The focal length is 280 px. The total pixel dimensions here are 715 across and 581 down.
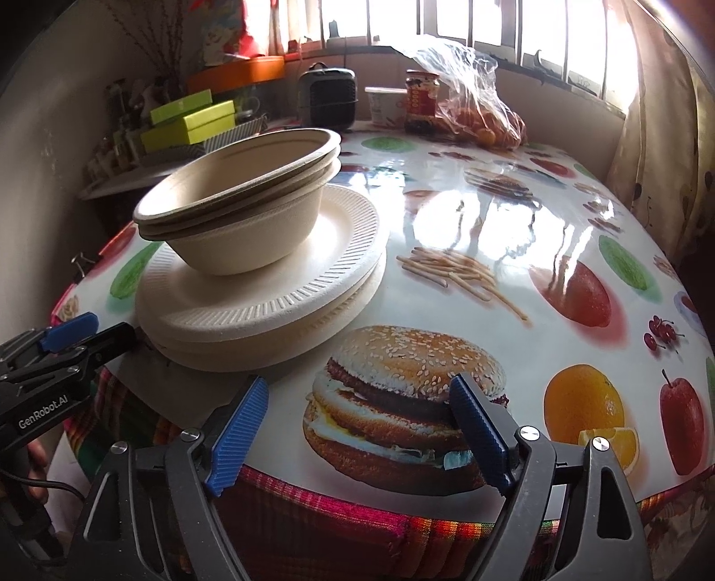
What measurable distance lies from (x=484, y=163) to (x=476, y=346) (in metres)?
0.33

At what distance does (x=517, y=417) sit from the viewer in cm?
10.5

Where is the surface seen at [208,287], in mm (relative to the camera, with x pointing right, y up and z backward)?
(-89, 10, -148)

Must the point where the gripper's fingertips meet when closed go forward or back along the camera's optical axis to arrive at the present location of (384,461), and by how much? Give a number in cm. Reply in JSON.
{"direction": "back", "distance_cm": 3.2}

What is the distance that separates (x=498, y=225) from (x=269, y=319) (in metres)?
0.21

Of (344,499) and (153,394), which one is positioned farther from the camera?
(153,394)

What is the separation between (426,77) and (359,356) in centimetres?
51.2

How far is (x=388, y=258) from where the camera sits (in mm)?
184

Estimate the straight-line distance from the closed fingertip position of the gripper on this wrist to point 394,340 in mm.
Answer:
27

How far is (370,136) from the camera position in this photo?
0.43 m

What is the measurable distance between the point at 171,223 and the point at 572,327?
0.753ft

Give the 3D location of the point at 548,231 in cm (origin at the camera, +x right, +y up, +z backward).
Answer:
(18.7, 7.0, -21.5)

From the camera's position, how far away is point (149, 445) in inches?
4.03

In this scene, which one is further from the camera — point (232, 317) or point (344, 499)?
point (232, 317)

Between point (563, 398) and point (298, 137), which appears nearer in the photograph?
point (563, 398)

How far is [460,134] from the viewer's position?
1.410 ft

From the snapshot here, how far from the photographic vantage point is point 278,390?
12.1cm

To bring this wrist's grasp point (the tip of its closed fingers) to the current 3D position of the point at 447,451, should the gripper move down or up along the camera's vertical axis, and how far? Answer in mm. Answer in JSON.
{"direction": "down", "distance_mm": 25}

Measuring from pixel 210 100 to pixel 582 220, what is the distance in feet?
2.40

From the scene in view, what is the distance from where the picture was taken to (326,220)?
7.51 inches

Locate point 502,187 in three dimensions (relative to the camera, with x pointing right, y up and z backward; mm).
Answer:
(178, 143, -282)

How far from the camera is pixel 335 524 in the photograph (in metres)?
0.08

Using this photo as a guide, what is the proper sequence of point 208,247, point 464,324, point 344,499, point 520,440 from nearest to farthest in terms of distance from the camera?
point 520,440
point 344,499
point 208,247
point 464,324

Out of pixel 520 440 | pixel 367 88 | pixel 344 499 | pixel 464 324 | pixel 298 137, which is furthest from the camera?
pixel 367 88

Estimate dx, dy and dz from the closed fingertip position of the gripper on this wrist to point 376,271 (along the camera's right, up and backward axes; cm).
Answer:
(1.0, 5.4, -2.5)

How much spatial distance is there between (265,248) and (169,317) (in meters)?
0.06

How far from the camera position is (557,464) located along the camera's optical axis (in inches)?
2.11
